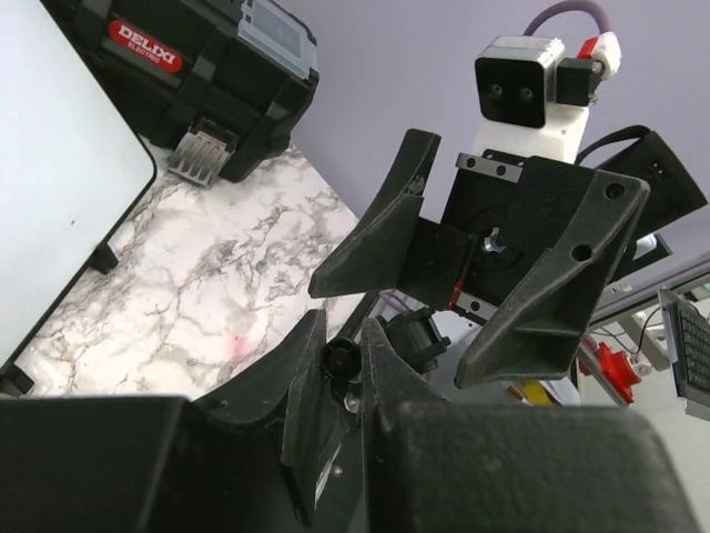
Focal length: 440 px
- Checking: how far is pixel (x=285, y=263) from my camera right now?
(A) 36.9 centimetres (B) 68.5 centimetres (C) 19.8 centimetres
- B
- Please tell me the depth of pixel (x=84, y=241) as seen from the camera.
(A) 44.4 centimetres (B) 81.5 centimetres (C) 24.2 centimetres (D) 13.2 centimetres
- A
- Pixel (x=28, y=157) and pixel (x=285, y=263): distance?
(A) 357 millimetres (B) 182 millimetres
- A
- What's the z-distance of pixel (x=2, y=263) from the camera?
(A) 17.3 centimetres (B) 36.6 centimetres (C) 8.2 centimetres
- B
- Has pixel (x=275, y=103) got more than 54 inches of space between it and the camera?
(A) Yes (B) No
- B
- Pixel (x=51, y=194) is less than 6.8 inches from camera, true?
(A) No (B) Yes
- A
